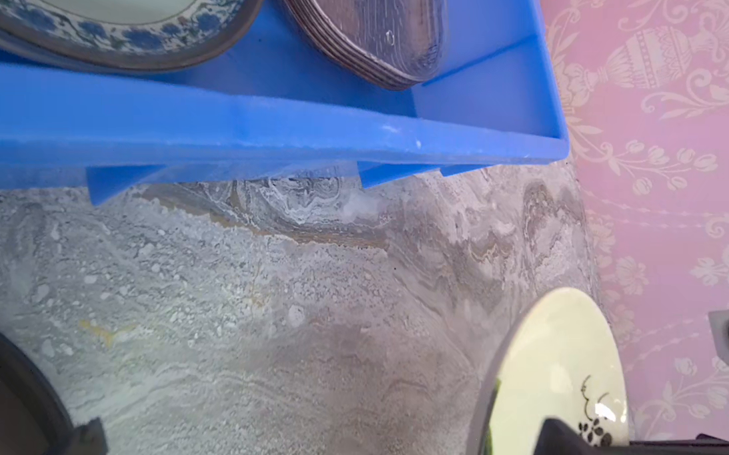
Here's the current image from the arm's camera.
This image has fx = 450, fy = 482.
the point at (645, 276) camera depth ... 693 mm
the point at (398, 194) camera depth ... 313 mm
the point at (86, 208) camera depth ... 154 mm
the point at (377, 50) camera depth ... 269 mm
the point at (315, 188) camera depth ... 248 mm
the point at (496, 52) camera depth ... 300 mm
